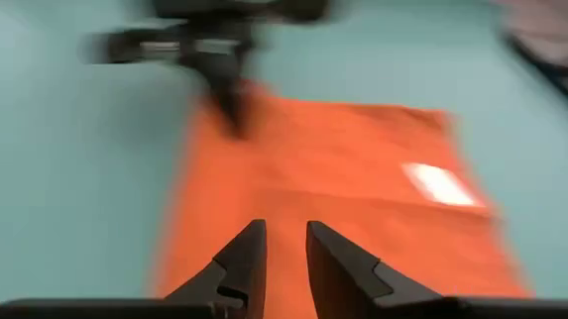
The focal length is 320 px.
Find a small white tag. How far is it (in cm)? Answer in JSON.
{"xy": [436, 182], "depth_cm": 30.8}
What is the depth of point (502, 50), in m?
0.53
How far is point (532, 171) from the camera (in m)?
0.35
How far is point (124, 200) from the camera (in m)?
0.23
